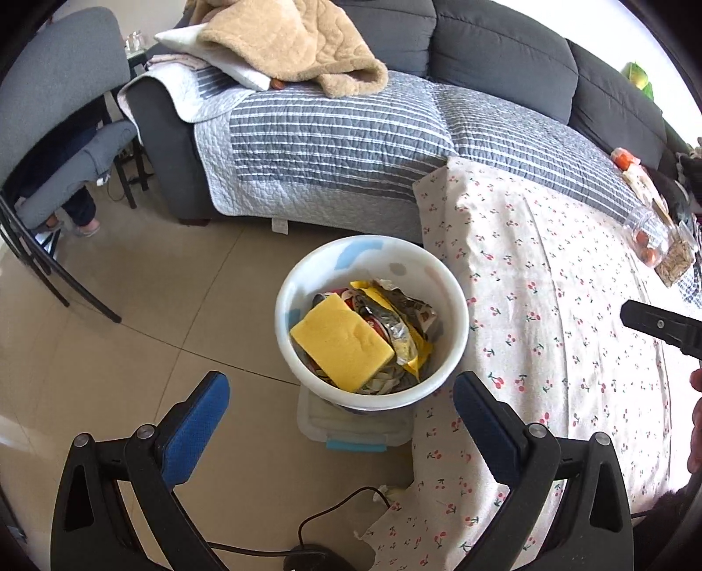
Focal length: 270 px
estimated depth of the white trash bin @ (381, 259) - 30.5 cm
3D distance between the spot at pixel (428, 244) and the yellow sponge @ (342, 343) - 26.5 cm
the yellow sponge @ (342, 343) depth estimate - 23.6 cm
the spot at pixel (205, 399) depth - 8.4 cm
nearer item, the spot at pixel (416, 233) vs the spot at pixel (428, 244) - the spot at pixel (428, 244)
